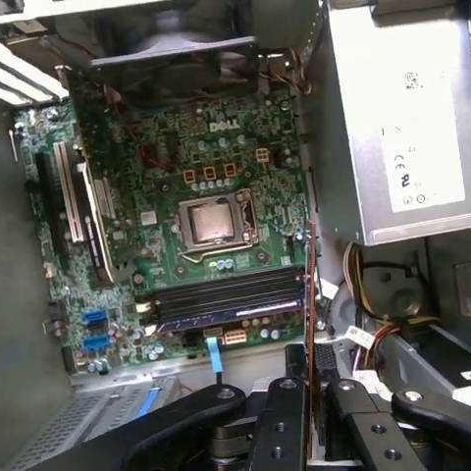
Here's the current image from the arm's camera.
Looking at the gripper camera image, is the processor socket wider than 80 millimetres? Answer: No.
Hey, the place where the processor socket at (216, 223) is: how would the motherboard at (171, 208) have to move to get there, in the camera's left/right, up/down and forward/back? (in millimeters) Answer: 41 millimetres right; 13 millimetres down; 3 millimetres back.
